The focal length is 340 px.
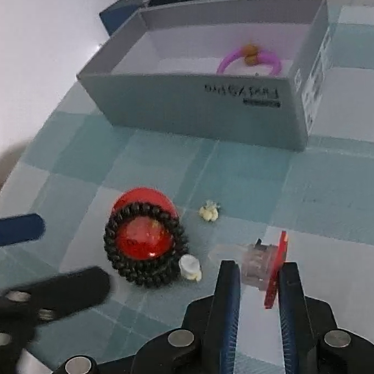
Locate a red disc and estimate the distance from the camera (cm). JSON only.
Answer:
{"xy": [278, 271], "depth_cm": 11.4}

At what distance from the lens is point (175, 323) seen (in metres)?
0.182

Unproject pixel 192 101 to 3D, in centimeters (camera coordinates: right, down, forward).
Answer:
(0.3, -5.6, 21.9)

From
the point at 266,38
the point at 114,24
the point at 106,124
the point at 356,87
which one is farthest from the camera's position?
the point at 114,24

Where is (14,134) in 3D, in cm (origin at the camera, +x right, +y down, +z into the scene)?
(-55.8, -15.9, 97.4)

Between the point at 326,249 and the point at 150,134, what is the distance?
17.0cm

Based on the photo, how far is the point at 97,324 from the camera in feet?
0.661

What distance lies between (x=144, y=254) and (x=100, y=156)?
123 millimetres

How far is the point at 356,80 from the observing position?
226 mm

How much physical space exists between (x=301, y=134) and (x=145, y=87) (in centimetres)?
11.1

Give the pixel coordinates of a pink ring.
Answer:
[250, 60]

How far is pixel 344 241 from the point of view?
6.58 inches

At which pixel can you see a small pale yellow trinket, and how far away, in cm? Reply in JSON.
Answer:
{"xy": [208, 211], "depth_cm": 20.8}

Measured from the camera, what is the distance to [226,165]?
23.0 cm

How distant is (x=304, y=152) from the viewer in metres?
0.209

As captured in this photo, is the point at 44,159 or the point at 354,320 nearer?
the point at 354,320

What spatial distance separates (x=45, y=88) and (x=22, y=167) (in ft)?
2.615

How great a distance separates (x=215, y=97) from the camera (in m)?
0.206

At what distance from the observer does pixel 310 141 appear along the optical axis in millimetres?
213

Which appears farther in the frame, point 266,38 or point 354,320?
point 266,38
